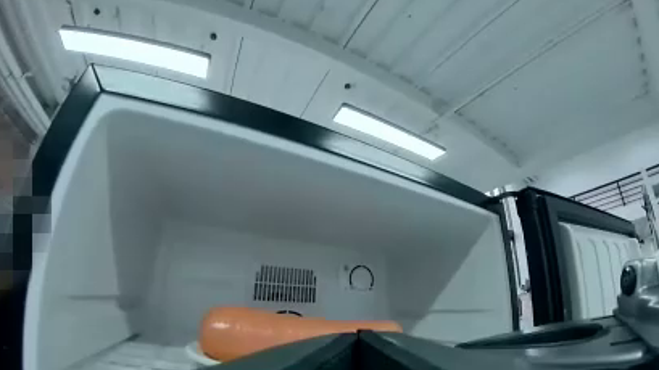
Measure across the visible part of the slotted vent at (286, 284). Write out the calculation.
True size ≈ 8.2 cm
Edge pixels: (255, 283), (315, 285)
Size in pixels = sqrt((315 - 255)^2 + (285 - 283)^2) = 60 px
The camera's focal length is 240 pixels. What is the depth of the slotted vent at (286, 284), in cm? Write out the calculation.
Distance from the camera = focal length * true size / size in pixels = 240 * 8.2 / 60 = 32.8 cm
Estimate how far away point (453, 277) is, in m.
0.295
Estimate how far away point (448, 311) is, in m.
0.291
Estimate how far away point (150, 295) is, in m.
0.219
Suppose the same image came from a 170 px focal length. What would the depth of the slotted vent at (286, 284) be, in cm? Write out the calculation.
Distance from the camera = focal length * true size / size in pixels = 170 * 8.2 / 60 = 23.2 cm
